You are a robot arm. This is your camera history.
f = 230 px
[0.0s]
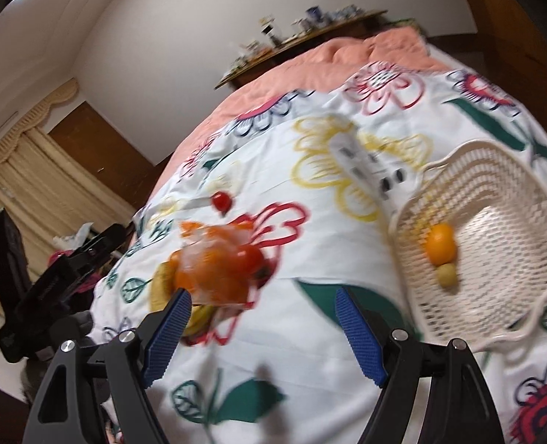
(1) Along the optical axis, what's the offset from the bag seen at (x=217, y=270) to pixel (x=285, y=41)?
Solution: ~172.3cm
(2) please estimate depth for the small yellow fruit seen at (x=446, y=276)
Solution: ~17.9cm
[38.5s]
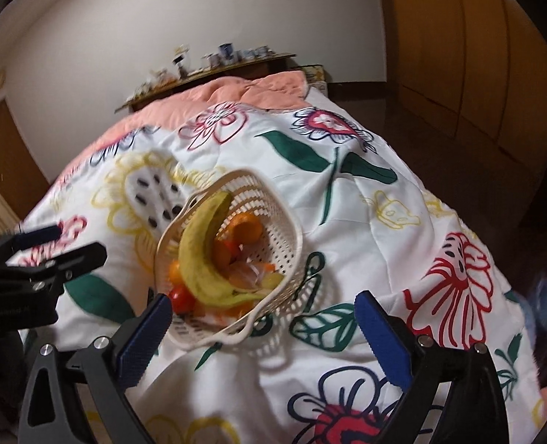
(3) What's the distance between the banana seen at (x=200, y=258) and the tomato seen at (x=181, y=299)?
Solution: ~5.3cm
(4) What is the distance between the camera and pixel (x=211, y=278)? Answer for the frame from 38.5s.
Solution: ~18.9cm
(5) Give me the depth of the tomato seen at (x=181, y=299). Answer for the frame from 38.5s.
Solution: ~20.6cm
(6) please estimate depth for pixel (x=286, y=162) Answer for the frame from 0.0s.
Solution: ~25.6cm
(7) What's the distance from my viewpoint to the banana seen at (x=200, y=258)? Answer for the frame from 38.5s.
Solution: ~19.6cm
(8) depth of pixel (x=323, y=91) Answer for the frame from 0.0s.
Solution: ~55.8cm
